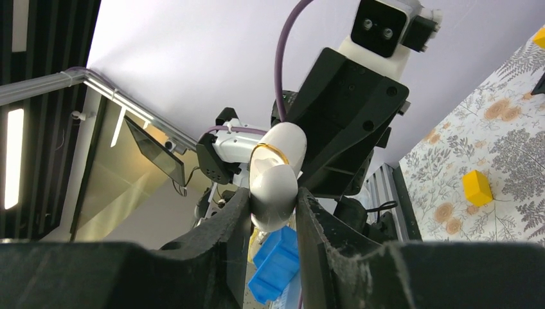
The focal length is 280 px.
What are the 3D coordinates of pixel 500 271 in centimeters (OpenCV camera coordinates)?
(2.5, 1.3, 3.1)

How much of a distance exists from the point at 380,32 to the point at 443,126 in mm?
520

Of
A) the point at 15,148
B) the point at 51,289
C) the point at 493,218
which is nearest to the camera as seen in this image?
the point at 51,289

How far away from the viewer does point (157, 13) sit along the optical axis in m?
0.74

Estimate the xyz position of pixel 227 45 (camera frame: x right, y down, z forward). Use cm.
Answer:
(-12.7, -30.0, 74.3)

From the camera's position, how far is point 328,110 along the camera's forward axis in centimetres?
22.4

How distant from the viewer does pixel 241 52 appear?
74.3 cm

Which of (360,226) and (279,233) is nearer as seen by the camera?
(360,226)

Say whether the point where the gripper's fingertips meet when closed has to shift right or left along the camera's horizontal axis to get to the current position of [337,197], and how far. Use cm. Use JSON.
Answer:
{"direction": "right", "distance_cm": 5.2}

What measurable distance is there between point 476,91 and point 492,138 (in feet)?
0.57

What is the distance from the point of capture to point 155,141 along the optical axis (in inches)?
31.49

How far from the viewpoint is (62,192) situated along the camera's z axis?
3.34 metres

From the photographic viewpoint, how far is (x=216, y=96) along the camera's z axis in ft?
2.71

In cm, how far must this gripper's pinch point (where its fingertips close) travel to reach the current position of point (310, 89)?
10.1

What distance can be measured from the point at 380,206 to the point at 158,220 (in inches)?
86.99

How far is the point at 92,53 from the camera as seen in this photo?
0.85 metres

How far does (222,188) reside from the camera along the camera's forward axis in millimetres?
884

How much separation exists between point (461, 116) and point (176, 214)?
234.4 cm

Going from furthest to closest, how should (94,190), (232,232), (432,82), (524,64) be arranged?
(94,190)
(432,82)
(524,64)
(232,232)

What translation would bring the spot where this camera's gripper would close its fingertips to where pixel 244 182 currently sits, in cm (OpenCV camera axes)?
(-5.6, 2.8, 36.8)

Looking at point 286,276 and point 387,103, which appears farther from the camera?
point 286,276

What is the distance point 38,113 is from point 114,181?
1.29 meters

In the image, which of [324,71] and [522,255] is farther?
[324,71]

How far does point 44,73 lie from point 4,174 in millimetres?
986

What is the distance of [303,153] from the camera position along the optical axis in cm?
15.0

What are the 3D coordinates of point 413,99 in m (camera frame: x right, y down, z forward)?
(0.348, -0.146, 0.694)

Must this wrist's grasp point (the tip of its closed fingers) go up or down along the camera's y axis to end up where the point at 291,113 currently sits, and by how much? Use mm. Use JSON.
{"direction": "up", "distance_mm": 51}
